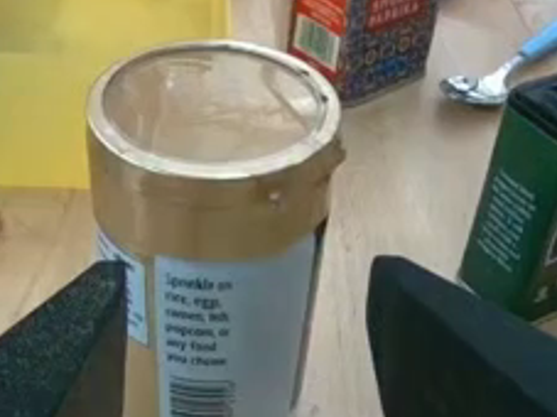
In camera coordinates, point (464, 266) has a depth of 29.8 cm.
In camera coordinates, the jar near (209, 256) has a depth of 17.5 cm.
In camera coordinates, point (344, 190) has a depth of 34.1 cm.
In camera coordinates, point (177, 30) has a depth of 43.3 cm.
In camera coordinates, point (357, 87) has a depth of 38.4 cm.
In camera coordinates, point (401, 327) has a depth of 9.6 cm.
